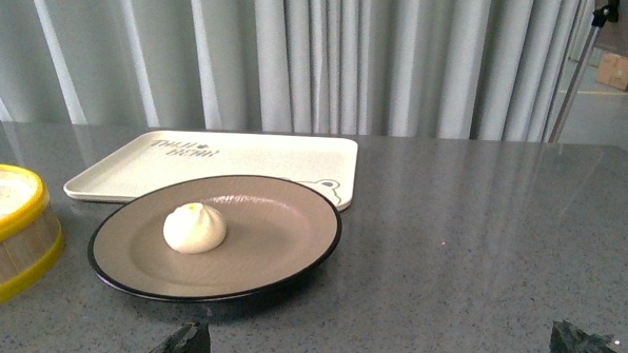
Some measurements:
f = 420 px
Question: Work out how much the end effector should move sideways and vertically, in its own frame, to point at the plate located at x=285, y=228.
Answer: 6.3 cm left / 13.5 cm down

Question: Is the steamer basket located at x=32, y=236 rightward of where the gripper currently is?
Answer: no

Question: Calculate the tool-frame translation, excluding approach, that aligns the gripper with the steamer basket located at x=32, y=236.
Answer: 28.7 cm left / 11.8 cm down

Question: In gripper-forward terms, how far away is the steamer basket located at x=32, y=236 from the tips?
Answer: around 25.2 cm

